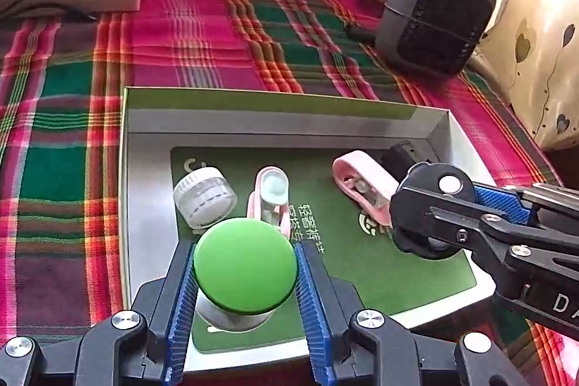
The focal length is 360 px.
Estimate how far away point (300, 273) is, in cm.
10.8
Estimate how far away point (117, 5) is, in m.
0.30
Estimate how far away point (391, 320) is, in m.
0.08
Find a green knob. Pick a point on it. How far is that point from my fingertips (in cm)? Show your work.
Where the fingertips would meet: at (242, 251), depth ≈ 13.1 cm
Green knob: at (242, 260), depth ≈ 10.9 cm
Forward = object depth - fingertip depth = 10.9 - 13.1 = -2.2 cm
Right of the fingertips ≈ 0.0 cm
Down from the fingertips ≈ -0.3 cm
Straight-line distance = √(forward² + right² + down²) = √((-2.2)² + 0.0² + (-0.3)²) = 2.2 cm
